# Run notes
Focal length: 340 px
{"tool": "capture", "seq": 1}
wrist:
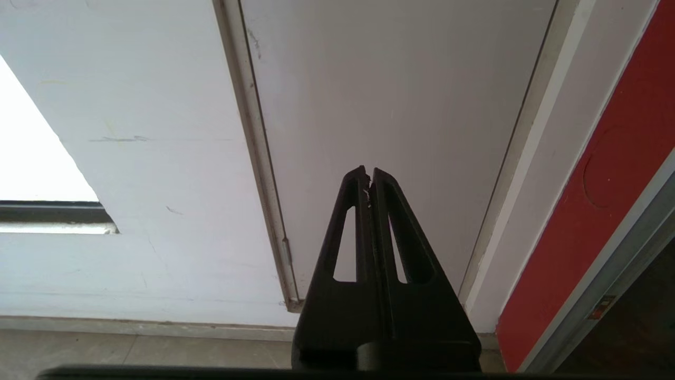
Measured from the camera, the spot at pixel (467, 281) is 97.1 cm away.
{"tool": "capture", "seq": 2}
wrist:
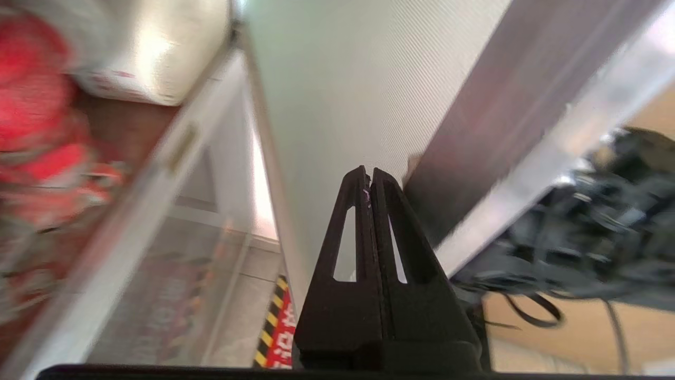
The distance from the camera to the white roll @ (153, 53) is 41.2 cm.
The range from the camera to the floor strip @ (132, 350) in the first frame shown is 116.2 cm.
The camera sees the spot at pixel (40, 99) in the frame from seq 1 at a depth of 64.5 cm.
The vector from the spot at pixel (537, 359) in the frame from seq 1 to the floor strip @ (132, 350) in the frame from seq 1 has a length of 123.3 cm.
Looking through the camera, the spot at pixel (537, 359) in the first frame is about 80.5 cm away.
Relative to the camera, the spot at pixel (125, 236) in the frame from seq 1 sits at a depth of 88.7 cm.
